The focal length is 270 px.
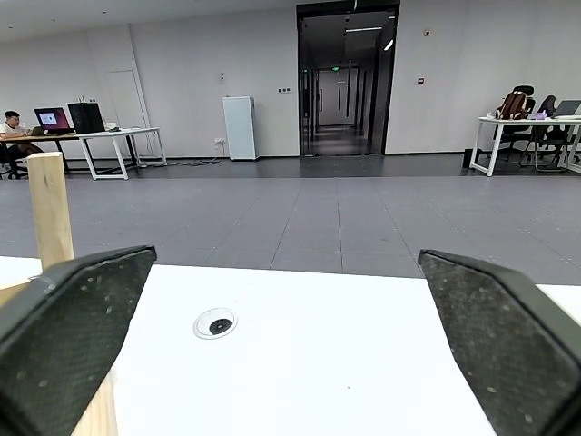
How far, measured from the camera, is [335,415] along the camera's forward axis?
0.254 meters

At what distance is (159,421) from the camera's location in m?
0.255

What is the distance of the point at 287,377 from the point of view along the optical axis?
293mm

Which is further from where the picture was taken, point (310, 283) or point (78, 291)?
point (310, 283)

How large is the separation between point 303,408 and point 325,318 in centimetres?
12.5

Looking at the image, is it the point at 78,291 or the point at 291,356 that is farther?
the point at 291,356

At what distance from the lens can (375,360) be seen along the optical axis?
0.307 m

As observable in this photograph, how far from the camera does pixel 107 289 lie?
2.86 inches

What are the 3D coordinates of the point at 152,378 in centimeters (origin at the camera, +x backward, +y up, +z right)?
(-29.8, -15.4, -14.7)

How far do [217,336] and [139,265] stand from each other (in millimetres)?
291

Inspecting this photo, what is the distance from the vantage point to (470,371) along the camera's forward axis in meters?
0.072

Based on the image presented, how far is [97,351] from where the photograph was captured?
0.226 ft

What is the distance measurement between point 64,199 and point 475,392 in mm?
272

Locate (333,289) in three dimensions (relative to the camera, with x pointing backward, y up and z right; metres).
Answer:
(-0.427, -0.084, 0.069)

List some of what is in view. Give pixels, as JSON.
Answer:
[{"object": "monitor", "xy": [50, 118]}, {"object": "tall dark doorway", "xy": [346, 81]}, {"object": "white cabinet", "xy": [240, 127]}]

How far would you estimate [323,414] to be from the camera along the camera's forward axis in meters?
0.256

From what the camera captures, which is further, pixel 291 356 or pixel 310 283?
pixel 310 283

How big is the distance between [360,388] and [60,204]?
0.311 meters
